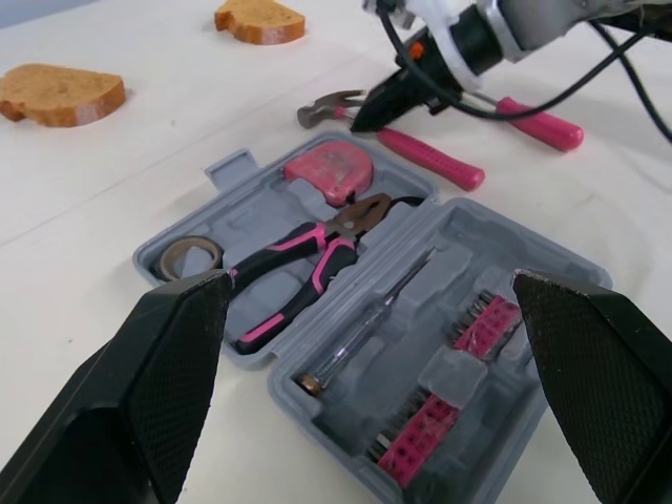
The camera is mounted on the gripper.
(1) Can you tell how much farther the camera is from the spot at 80,126 than from the spot at 147,317? Answer in m. Reply in plain English.
Solution: The spot at 80,126 is more remote from the camera than the spot at 147,317 by 0.322 metres.
(2) Can you tell how much farther the camera is from the spot at 484,21 than from the spot at 207,407? Answer in m. Reply in plain English.
Solution: The spot at 484,21 is more remote from the camera than the spot at 207,407 by 0.206 metres.
(3) Can you tell how much farther the camera is from the spot at 264,107 than from the spot at 69,294? Answer in m. Reply in plain English.
Solution: The spot at 264,107 is more remote from the camera than the spot at 69,294 by 0.151 metres.
